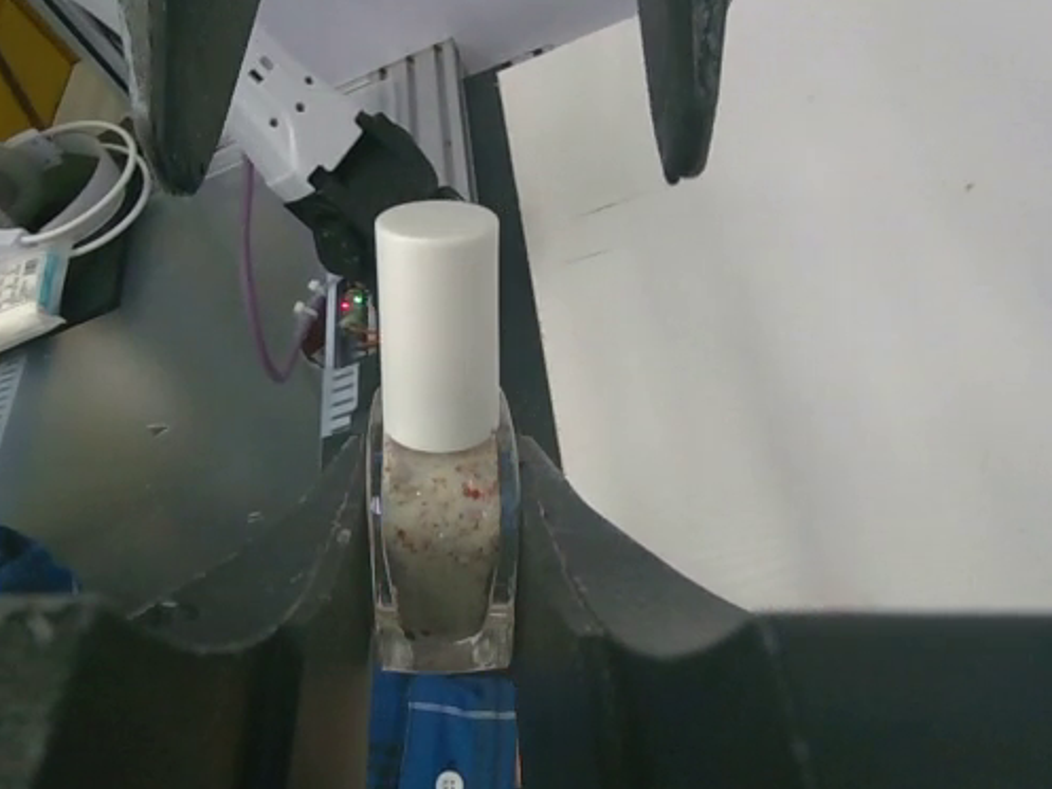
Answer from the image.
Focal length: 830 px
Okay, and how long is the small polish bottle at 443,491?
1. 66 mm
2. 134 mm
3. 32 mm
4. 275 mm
1
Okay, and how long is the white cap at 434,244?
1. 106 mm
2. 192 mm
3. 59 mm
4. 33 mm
4
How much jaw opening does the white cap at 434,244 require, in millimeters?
15 mm
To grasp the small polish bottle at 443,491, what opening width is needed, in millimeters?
21 mm
